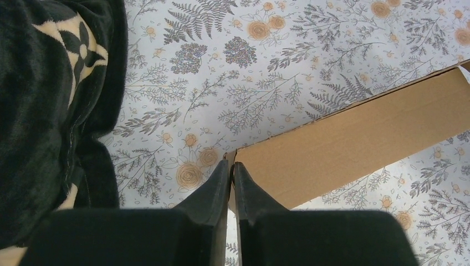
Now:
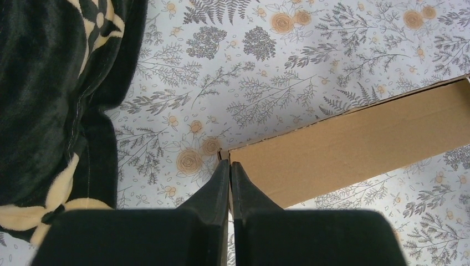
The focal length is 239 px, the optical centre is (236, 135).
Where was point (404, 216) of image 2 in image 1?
[412, 197]
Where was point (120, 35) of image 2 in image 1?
[105, 63]
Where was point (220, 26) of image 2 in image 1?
[200, 41]
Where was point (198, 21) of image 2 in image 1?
[178, 40]
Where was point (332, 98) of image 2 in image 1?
[318, 93]
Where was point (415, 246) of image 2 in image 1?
[429, 225]
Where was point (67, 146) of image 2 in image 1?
[64, 177]
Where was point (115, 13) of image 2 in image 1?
[97, 43]
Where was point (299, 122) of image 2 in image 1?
[291, 120]
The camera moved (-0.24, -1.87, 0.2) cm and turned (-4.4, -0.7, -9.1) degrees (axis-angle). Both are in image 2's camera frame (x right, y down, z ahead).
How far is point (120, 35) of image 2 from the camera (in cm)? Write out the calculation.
In image 1: (105, 63)
Lens distortion: small
Corrected for the turn = (105, 63) rotated by (4.4, 0.7, 9.1) degrees = (120, 23)
Disparity in y = 23 − 35 = -12 px
Pixels from centre = 23 − 135 = -112 px
Depth = (focal length × move down − pixels from centre × move ahead) / disparity = (239 × (-1.87) − (-112) × 0.2) / (-12) = (-446.93 − (-22.4)) / (-12) = -424.53 / (-12) = 35.4 cm
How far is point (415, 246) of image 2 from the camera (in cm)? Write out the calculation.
In image 1: (429, 225)
Lens distortion: small
Corrected for the turn = (429, 225) rotated by (4.4, 0.7, 9.1) degrees = (413, 234)
Disparity in y = 234 − 246 = -12 px
Pixels from centre = 234 − 135 = 99 px
Depth = (focal length × move down − pixels from centre × move ahead) / disparity = (239 × (-1.87) − 99 × 0.2) / (-12) = (-446.93 − 19.8) / (-12) = -466.73 / (-12) = 38.9 cm
